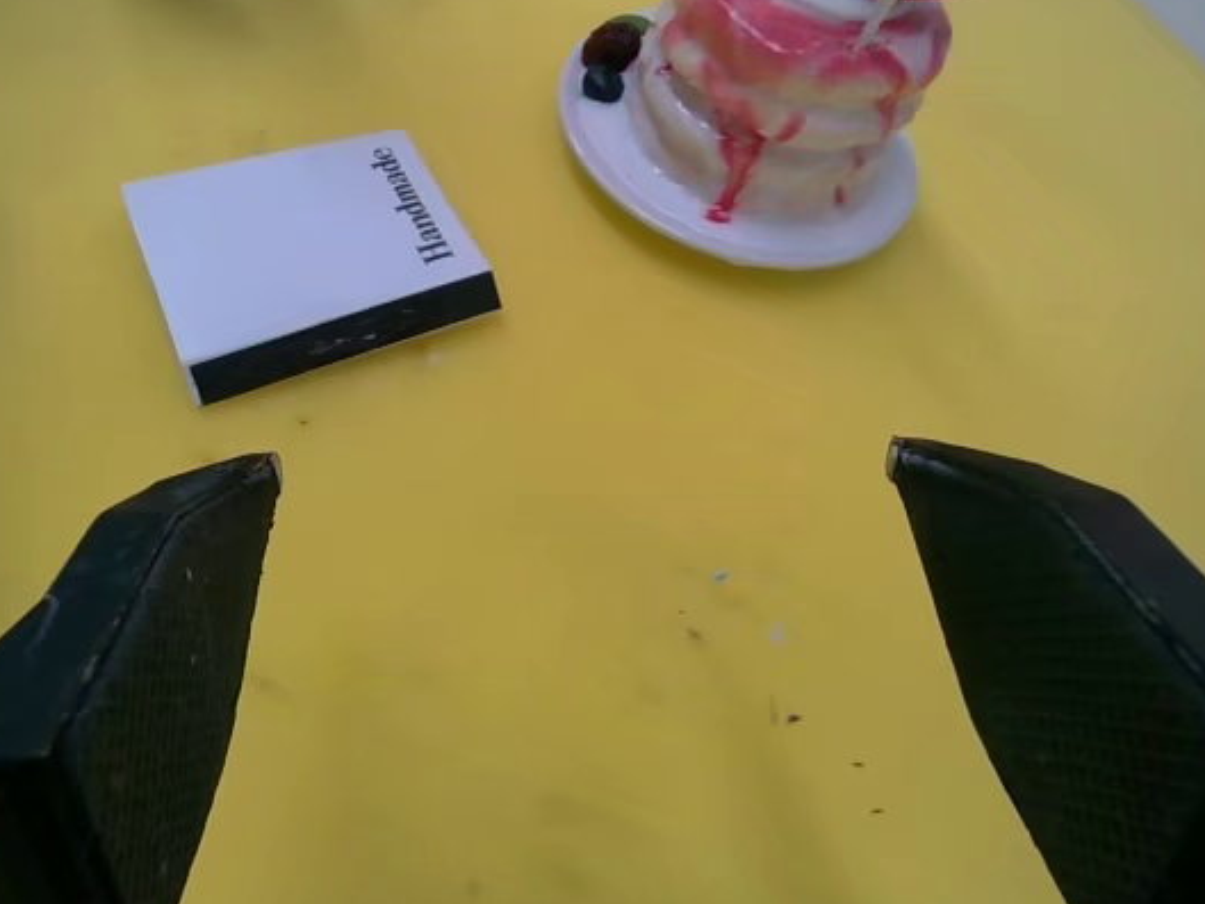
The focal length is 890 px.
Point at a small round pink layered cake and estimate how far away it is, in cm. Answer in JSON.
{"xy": [766, 105], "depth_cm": 24.2}
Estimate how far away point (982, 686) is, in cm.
8.6
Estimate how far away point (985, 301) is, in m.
0.288
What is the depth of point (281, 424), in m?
0.224
